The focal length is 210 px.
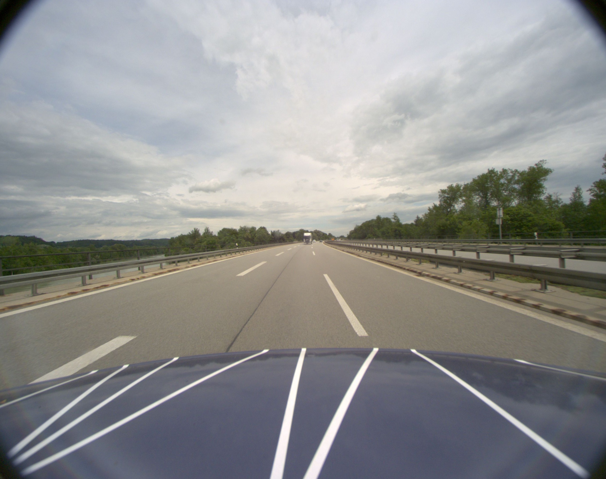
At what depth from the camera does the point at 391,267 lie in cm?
1136

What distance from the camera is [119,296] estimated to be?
6507 millimetres

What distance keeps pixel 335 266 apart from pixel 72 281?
10.5 metres

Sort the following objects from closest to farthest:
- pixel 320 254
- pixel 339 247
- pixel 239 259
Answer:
pixel 239 259, pixel 320 254, pixel 339 247

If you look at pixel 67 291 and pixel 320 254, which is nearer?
pixel 67 291

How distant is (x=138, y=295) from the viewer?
6.69 metres

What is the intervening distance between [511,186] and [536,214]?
23.2 meters

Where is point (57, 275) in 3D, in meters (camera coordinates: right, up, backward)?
(-7.31, -0.99, -6.31)

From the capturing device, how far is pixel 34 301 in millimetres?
5912

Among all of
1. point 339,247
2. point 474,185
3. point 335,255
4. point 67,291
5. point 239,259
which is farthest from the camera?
point 474,185

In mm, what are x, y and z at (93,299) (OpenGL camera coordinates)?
(-6144, -1693, -6207)

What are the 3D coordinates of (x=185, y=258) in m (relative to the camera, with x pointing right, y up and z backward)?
(-7.32, -1.03, -13.12)

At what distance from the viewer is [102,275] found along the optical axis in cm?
772

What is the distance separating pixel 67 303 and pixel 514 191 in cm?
9941

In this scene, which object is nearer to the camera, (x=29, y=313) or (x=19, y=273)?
(x=29, y=313)

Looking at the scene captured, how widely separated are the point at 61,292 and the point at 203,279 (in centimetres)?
421

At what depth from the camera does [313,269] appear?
1135 centimetres

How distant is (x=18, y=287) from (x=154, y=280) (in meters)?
4.02

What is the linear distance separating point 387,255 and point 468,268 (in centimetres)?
885

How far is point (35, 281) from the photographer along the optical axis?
19.0ft

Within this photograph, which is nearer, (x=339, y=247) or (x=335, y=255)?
(x=335, y=255)

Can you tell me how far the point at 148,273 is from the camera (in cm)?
1063

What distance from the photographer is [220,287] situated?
7547 millimetres
